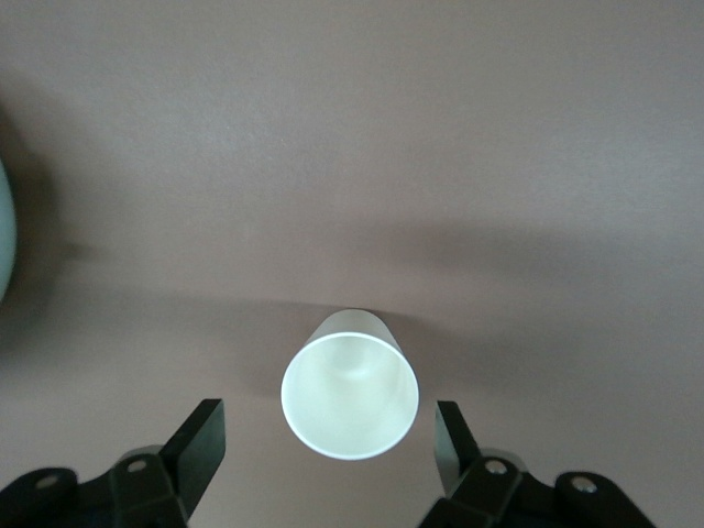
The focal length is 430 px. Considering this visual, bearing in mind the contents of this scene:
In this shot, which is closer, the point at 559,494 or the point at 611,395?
the point at 559,494

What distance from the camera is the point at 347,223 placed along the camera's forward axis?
300mm

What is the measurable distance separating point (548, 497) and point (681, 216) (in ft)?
0.915

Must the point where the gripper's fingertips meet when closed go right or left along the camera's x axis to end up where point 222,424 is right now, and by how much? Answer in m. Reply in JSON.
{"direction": "left", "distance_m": 0.038}

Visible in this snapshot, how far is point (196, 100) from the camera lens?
285mm

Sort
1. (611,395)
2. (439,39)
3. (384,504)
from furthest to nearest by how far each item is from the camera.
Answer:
(384,504) > (611,395) > (439,39)

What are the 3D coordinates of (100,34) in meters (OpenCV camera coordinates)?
(-0.168, -0.154, 0.279)

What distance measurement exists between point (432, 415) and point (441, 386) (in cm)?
2.5

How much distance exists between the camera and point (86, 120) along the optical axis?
0.289 meters

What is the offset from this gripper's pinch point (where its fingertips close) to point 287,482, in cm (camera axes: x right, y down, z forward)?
(-4.4, 11.0, 17.7)

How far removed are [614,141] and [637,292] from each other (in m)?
0.109

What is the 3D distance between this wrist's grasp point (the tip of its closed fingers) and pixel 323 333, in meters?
0.086

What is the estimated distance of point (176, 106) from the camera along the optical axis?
11.27 inches

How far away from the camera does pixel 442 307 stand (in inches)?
12.23

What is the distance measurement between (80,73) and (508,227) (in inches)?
12.18

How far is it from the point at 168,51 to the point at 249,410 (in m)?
0.262

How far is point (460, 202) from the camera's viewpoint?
0.971 ft

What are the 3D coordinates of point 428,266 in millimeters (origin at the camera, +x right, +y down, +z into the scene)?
(52, -1, 305)

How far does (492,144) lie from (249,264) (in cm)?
18.8

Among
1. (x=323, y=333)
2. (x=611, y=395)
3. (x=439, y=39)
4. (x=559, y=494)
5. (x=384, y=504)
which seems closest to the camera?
(x=559, y=494)

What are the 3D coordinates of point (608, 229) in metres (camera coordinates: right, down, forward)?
(0.178, -0.028, 0.298)

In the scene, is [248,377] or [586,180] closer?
[586,180]

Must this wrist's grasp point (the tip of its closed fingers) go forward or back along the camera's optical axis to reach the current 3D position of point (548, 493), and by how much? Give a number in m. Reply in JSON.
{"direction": "back", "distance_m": 0.059}

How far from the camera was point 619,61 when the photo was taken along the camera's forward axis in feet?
0.908

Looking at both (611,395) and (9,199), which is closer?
(9,199)

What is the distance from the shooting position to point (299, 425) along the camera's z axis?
9.69 inches

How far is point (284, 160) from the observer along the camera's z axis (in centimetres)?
29.2
